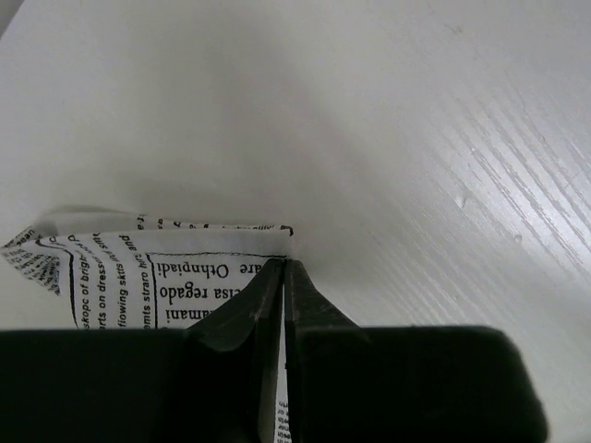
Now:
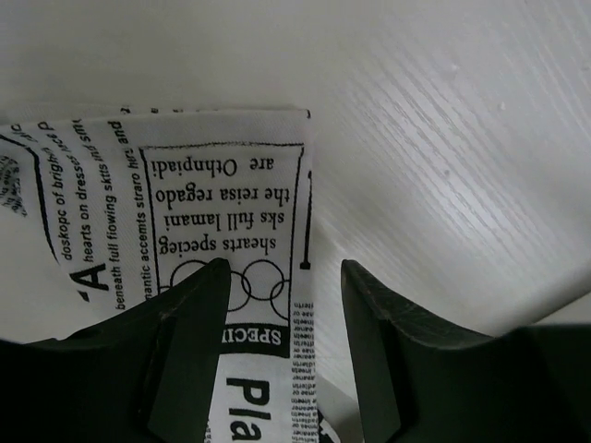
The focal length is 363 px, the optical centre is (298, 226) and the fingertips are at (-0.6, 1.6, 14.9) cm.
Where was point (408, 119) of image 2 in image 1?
[410, 239]
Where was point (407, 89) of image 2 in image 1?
[412, 213]
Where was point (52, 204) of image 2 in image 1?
[79, 294]
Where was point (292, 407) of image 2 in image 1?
out of view
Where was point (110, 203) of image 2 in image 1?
[123, 296]
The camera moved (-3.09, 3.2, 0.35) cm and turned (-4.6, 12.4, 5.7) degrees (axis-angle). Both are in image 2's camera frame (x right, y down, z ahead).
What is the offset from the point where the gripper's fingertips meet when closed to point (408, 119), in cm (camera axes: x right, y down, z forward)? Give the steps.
Same point in image 1: (410, 239)
Lens distortion: small
Corrected for the turn = (410, 239) rotated by (4.6, -12.4, -5.7) degrees = (328, 203)
Parallax in y = 203 - 119 = 84 px
Pixels from centre = 203 - 226 = -23 px
Depth = (focal length * move down - pixels from centre * move ahead) / parallax = (363 * 3.2 - (-23) * 0.35) / 84 = (1161.6 - (-8.05)) / 84 = 1169.65 / 84 = 13.9 cm
Right of the camera = (x - centre x) * depth / focal length = (408 - 298) * 13.9 / 363 = 4.2 cm
Down from the camera = (y - centre y) * depth / focal length = (119 - 226) * 13.9 / 363 = -4.1 cm
From the fingertips = (right, down, depth) - fingertips = (4.2, -4.1, 13.9) - (-0.6, 1.6, 14.9) = (4.8, -5.7, -1.0) cm
If I closed now, would that point be between the fingertips? no
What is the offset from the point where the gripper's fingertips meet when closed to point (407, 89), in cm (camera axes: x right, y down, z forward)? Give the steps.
Same point in image 1: (412, 213)
Lens distortion: small
Corrected for the turn = (412, 213) rotated by (4.6, -12.4, -5.7) degrees = (327, 178)
Parallax in y = 178 - 89 = 89 px
Pixels from centre = 178 - 226 = -48 px
Depth = (focal length * move down - pixels from centre * move ahead) / parallax = (363 * 3.2 - (-48) * 0.35) / 89 = (1161.6 - (-16.8)) / 89 = 1178.4 / 89 = 13.2 cm
Right of the camera = (x - centre x) * depth / focal length = (407 - 298) * 13.2 / 363 = 4.0 cm
Down from the camera = (y - centre y) * depth / focal length = (89 - 226) * 13.2 / 363 = -5.0 cm
From the fingertips = (right, down, depth) - fingertips = (4.0, -5.0, 13.2) - (-0.6, 1.6, 14.9) = (4.6, -6.6, -1.7) cm
If I closed now, would that point be between the fingertips? no
